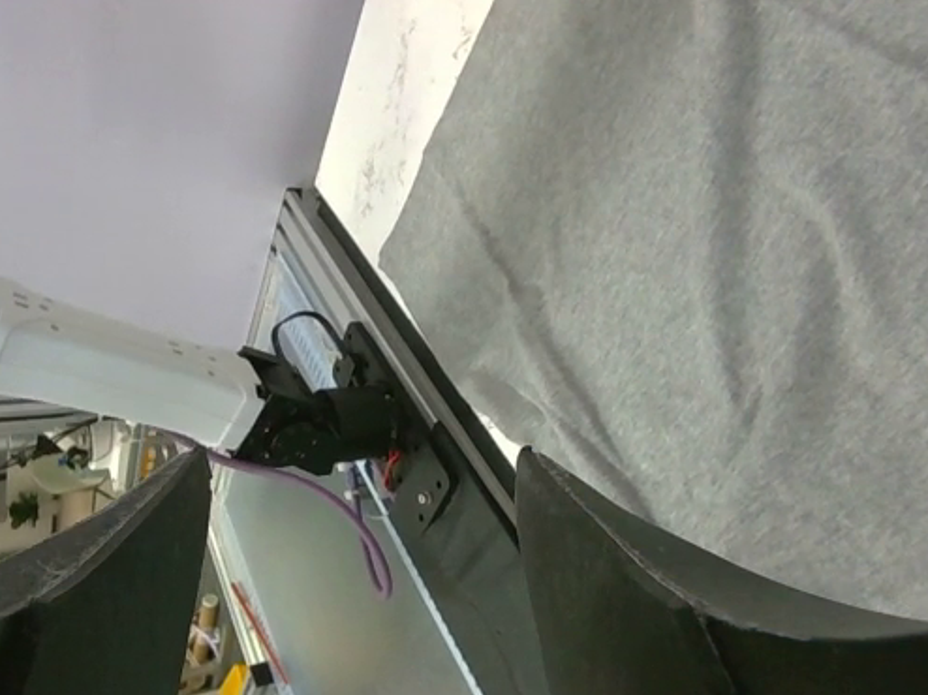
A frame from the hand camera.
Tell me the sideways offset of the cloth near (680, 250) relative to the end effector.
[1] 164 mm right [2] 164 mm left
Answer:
[1] 164 mm right
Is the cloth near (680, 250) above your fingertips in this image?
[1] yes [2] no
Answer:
[1] yes
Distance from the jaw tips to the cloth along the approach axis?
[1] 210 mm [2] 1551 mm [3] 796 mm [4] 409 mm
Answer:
[1] 210 mm
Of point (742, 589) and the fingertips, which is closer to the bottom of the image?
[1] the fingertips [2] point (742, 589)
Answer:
[2] point (742, 589)
